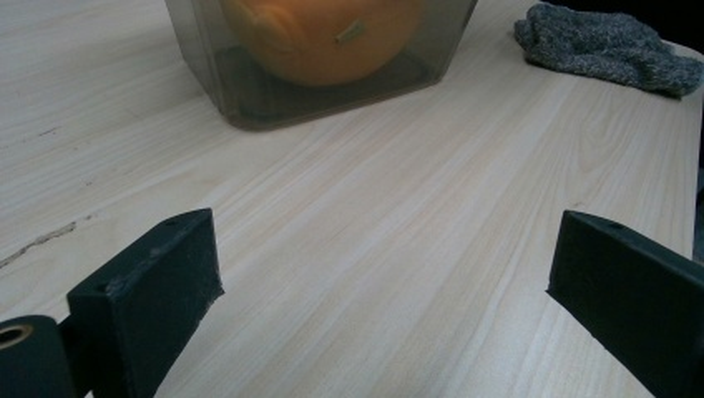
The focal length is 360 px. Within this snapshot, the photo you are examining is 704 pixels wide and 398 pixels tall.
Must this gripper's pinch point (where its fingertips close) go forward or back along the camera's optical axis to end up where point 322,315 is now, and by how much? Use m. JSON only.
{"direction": "forward", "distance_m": 0.048}

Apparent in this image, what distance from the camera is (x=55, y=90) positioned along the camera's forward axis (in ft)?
0.820

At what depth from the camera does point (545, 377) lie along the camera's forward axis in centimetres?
15.4

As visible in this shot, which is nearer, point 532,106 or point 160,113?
point 160,113

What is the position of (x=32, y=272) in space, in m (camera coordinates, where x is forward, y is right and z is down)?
(0.160, -0.143, 0.033)

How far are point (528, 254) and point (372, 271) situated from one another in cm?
8.9

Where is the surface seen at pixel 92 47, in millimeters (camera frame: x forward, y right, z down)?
(293, -213, -125)

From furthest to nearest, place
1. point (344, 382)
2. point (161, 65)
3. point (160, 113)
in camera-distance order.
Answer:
point (161, 65) → point (160, 113) → point (344, 382)

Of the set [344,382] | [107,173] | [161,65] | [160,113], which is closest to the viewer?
[344,382]

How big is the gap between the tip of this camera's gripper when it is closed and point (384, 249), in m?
0.079

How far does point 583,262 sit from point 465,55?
0.332m

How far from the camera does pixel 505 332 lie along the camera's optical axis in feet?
0.543

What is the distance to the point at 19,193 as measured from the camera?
0.616 feet

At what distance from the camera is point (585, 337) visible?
0.168m

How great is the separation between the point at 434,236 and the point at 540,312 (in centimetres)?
6.3

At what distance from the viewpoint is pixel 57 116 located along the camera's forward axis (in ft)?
0.758

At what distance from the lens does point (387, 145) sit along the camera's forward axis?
0.813 ft

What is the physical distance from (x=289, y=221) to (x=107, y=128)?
14.0cm

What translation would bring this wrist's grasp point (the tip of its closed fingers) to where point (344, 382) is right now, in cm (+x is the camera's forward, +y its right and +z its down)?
(3.1, -1.3, 6.6)

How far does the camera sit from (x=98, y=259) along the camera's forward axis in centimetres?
16.7

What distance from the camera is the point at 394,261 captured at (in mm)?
186

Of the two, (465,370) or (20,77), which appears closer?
(465,370)

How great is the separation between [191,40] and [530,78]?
293 millimetres

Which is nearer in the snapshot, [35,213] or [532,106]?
[35,213]

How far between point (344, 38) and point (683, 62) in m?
0.348

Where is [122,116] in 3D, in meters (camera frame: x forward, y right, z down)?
(0.238, -0.153, -0.055)

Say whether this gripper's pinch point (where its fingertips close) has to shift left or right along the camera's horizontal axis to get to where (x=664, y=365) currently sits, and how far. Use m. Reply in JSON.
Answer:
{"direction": "right", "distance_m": 0.040}
